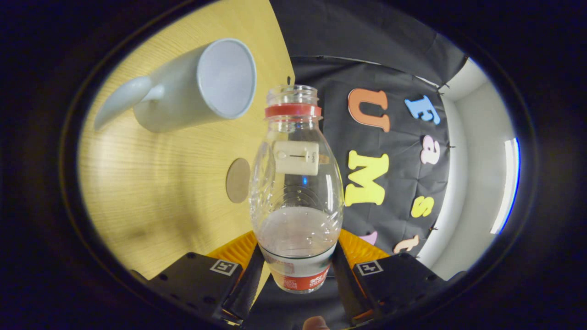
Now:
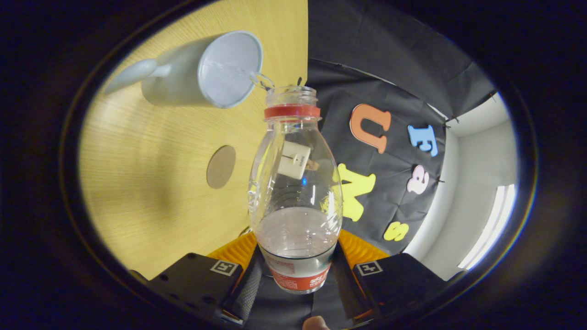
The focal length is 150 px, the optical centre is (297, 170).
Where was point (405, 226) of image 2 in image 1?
[430, 199]
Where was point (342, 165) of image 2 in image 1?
[352, 152]
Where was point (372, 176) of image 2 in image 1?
[384, 156]
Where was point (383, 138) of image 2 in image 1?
[385, 117]
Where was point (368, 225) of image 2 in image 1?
[392, 206]
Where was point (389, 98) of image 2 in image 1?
[378, 78]
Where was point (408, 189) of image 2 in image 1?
[423, 161]
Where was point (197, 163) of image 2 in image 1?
[216, 182]
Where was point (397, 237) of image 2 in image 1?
[425, 212]
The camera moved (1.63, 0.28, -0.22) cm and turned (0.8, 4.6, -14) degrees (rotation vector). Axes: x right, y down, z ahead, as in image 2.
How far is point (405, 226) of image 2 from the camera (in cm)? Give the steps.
Same point in image 1: (430, 199)
Lens distortion: too large to triangulate
Depth ≈ 92.7 cm
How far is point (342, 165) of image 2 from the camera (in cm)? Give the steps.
Same point in image 1: (352, 152)
Lens distortion: small
Without the rotation = (352, 152) rotated by (-0.8, -4.6, 14) degrees = (341, 167)
Disparity in y = 167 - 165 = 2 px, too small to triangulate
Depth ≈ 86.2 cm
